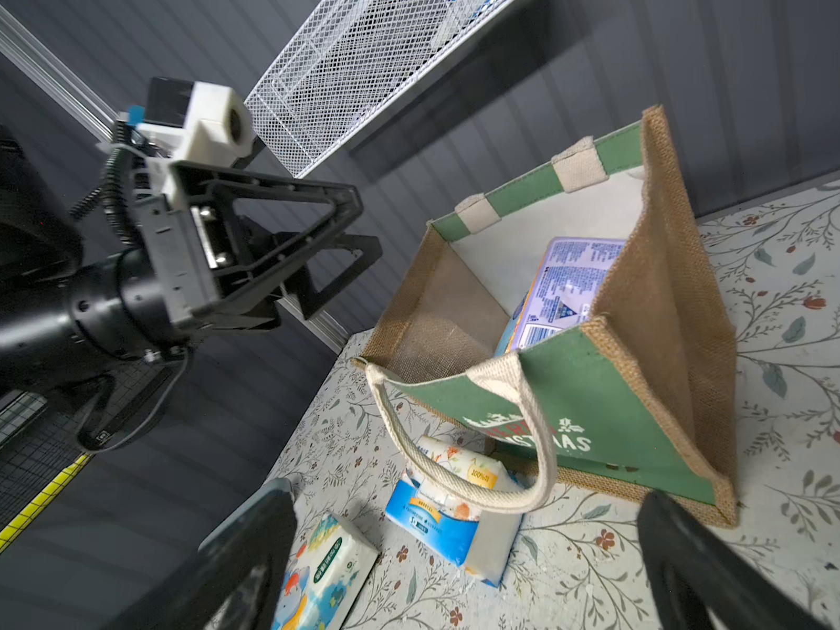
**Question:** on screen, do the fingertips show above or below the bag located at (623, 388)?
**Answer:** The fingertips appear below the bag located at (623, 388) in the photo.

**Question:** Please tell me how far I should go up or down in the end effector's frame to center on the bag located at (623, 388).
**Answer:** Go 3.5 cm down.

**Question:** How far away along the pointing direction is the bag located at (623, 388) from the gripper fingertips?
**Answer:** Something like 9.3 cm.

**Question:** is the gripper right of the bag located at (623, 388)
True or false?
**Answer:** false

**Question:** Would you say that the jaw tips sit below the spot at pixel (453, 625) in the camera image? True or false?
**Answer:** False.

